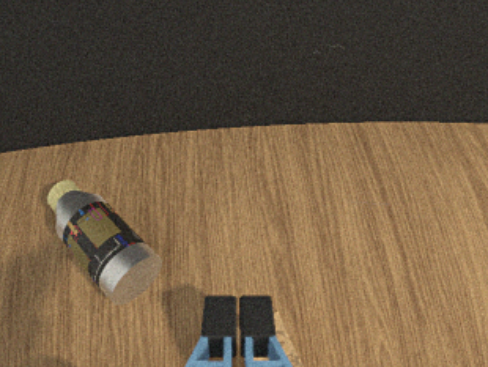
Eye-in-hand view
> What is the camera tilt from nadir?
Roughly 33°
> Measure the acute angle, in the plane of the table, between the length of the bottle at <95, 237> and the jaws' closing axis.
Roughly 43°
